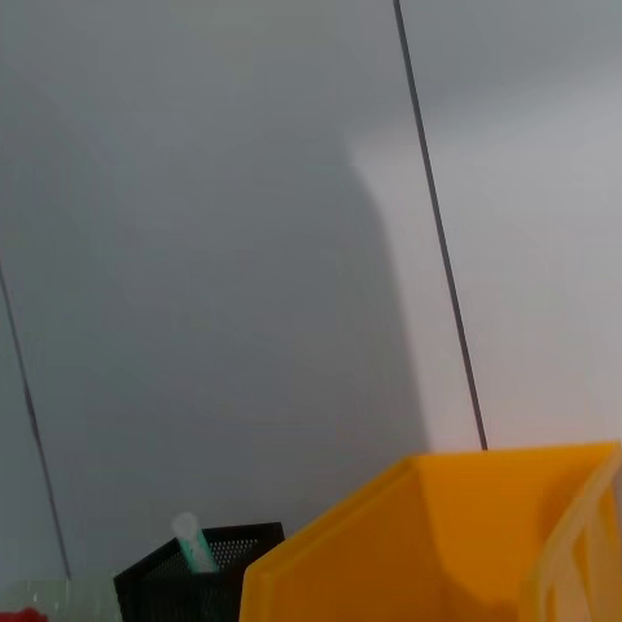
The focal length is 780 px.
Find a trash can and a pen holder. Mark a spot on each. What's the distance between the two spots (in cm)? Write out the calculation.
Trash can: at (439, 546), depth: about 51.6 cm
Pen holder: at (200, 585), depth: about 41.4 cm
Gap across the image: about 13.8 cm
Depth gap = 51.6 - 41.4 = 10.2 cm
Straight-line distance = sqrt(gap across the image^2 + depth gap^2) = sqrt(13.8^2 + 10.2^2) = 17.2 cm
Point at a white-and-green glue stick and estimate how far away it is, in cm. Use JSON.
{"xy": [195, 542], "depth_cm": 47.8}
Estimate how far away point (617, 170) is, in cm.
46.6
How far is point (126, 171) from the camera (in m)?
0.615
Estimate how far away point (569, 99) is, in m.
0.473
